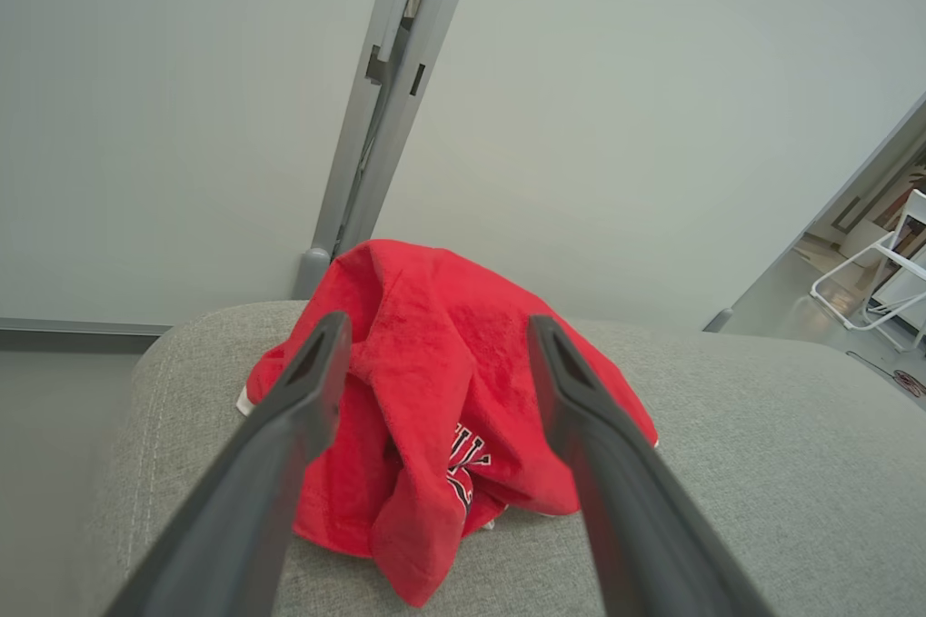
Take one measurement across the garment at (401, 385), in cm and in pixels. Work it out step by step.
Real size ≈ 15.4 cm
Opposite edges: (329, 268), (485, 523)
Size in pixels = √((485 − 329)² + (523 − 268)²) = 299 px
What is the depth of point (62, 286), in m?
0.537
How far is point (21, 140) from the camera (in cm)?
42.8
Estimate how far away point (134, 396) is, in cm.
27.7
